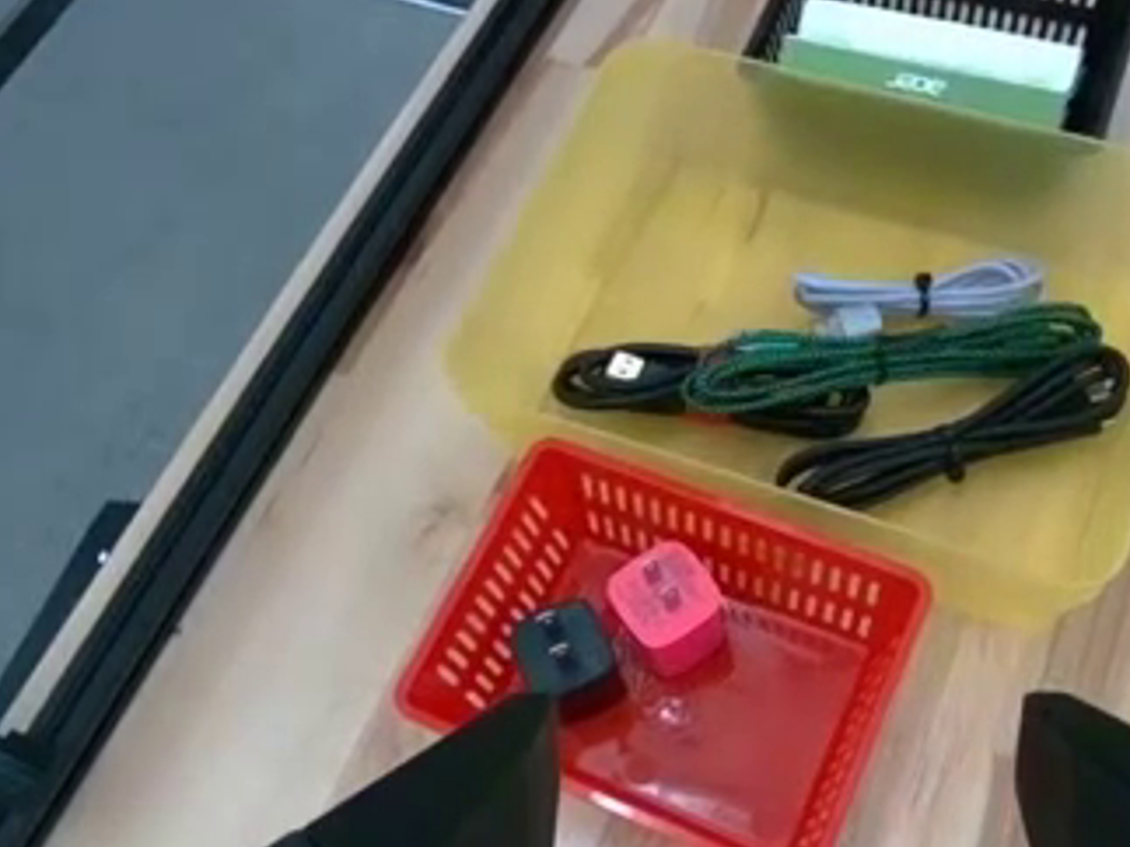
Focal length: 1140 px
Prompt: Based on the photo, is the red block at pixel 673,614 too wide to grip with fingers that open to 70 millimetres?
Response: no

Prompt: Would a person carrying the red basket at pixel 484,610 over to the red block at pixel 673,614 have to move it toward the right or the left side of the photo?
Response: right

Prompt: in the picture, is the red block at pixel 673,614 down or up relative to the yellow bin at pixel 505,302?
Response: down

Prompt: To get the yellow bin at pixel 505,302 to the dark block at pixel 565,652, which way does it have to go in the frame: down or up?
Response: down

